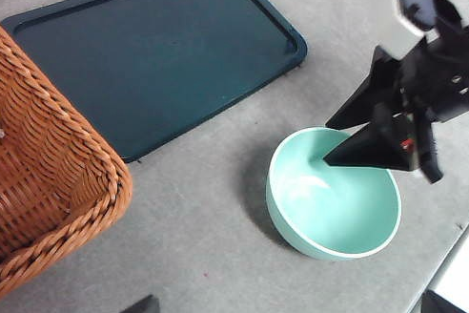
If the robot picked up the bowl at (336, 214), which horizontal direction would it need to carry it to reach the basket at (54, 185)? -> Left.
Would the gripper fingertips undershoot the bowl at (336, 214) given a forward move of 13 centimeters? Yes or no? -> Yes.
Does a forward move of 50 centimeters take the gripper's fingertips past the basket at (54, 185)? Yes or no? -> Yes.
